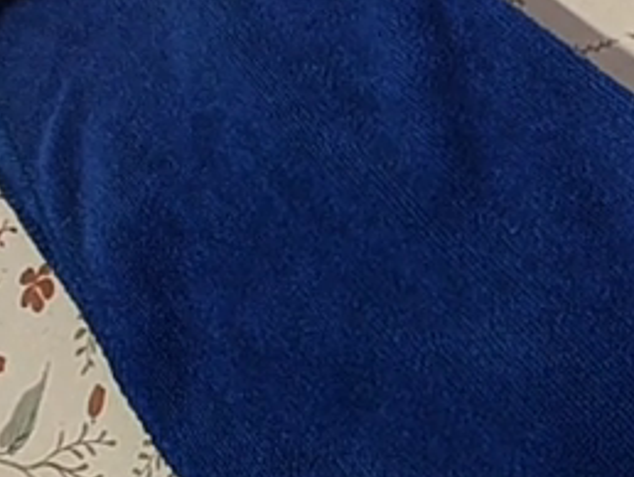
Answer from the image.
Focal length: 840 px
the spot at (224, 266) distance from lens (inches) = 9
far object the spot at (519, 429) vs the spot at (20, 173) = spot at (20, 173)
depth to the spot at (192, 50) (inches) = 10
depth at the spot at (67, 325) (inches) = 10
the spot at (65, 178) camera depth (inches) = 10
the spot at (116, 141) camera depth (inches) = 10
